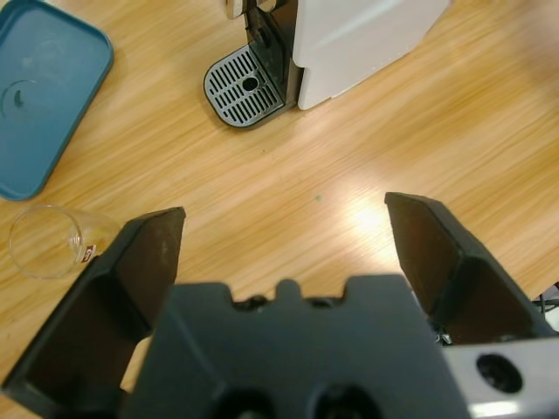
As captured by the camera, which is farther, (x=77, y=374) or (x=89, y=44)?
(x=89, y=44)

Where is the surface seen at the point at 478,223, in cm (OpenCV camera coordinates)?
(26.0, -0.3, 34.9)

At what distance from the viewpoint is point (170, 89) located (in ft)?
1.076

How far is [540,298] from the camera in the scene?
1.196 feet

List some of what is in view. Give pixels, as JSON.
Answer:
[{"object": "clear glass tumbler", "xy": [52, 240]}]

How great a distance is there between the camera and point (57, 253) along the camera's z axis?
322 millimetres

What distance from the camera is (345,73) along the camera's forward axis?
0.288 metres

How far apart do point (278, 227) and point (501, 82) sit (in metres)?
0.367

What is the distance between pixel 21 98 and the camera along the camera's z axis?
0.316m

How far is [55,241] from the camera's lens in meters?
0.322

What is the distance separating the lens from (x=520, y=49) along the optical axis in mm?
351

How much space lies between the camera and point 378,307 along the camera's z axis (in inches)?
2.00

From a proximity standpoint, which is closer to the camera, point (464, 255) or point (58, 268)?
point (464, 255)

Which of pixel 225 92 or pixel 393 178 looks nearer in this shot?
pixel 225 92

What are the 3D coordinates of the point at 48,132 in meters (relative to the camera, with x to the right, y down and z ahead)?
(-0.297, -0.118, 0.318)

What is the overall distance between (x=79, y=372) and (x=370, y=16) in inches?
10.83

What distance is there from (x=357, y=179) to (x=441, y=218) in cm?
26.7

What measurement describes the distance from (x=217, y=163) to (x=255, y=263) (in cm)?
13.7
